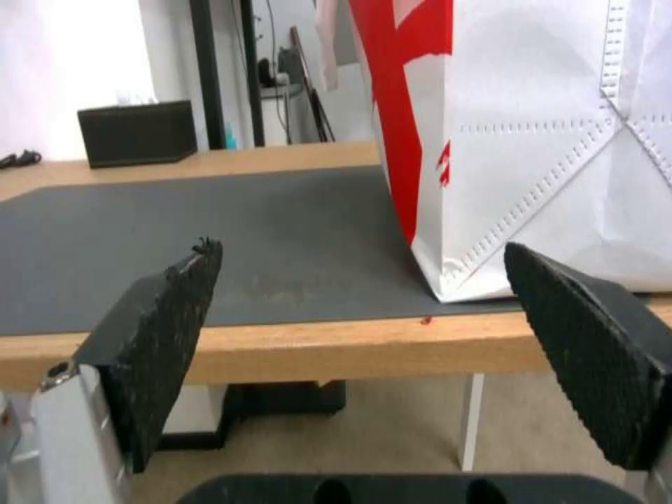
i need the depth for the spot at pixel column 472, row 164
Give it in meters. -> approx. 0.243 m
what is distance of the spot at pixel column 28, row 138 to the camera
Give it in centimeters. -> approx. 86.6 cm
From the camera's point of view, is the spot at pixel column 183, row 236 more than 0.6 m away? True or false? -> false
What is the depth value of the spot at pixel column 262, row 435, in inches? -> approx. 46.8 in
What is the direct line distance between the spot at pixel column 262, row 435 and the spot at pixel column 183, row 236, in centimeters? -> approx. 93.1 cm
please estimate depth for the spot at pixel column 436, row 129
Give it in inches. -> approx. 9.5 in
